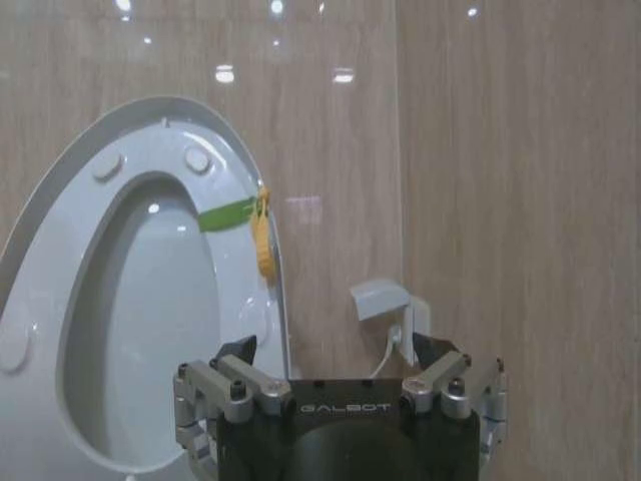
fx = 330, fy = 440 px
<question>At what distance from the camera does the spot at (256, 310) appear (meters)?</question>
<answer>approximately 0.425 meters</answer>
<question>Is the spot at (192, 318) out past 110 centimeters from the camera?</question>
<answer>no</answer>
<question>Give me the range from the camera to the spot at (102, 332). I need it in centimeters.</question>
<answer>approximately 46.4 centimeters</answer>
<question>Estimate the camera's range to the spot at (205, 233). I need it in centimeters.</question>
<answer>approximately 45.6 centimeters</answer>
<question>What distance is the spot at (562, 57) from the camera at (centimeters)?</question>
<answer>approximately 35.1 centimeters</answer>
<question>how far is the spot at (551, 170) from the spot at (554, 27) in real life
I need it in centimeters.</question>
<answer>approximately 12.0 centimeters</answer>
